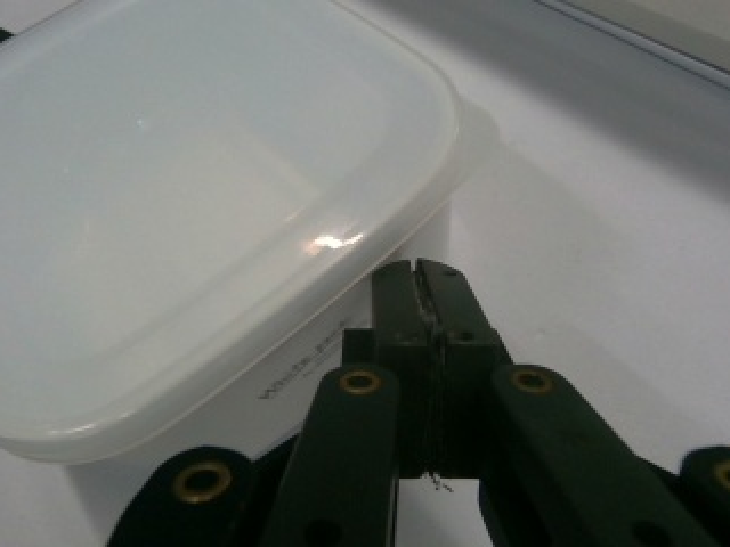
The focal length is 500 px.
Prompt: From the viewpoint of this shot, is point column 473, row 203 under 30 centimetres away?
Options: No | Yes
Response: Yes

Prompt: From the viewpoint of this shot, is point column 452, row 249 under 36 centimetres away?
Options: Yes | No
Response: Yes

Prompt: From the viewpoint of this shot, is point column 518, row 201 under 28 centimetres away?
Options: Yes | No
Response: Yes

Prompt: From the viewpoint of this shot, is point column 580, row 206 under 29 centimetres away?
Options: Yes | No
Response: Yes

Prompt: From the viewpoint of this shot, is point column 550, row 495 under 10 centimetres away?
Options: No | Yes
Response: Yes

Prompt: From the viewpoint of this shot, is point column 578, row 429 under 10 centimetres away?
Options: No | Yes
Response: Yes

